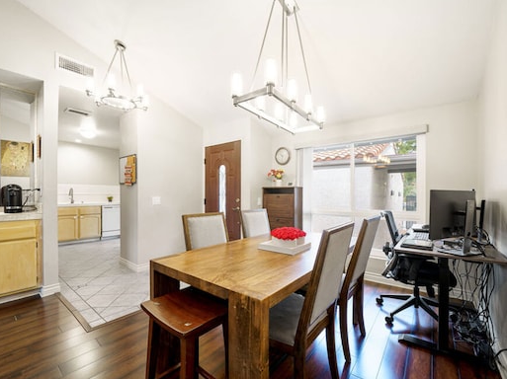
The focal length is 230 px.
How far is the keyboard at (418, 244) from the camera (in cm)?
194.5
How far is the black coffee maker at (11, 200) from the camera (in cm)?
263.5
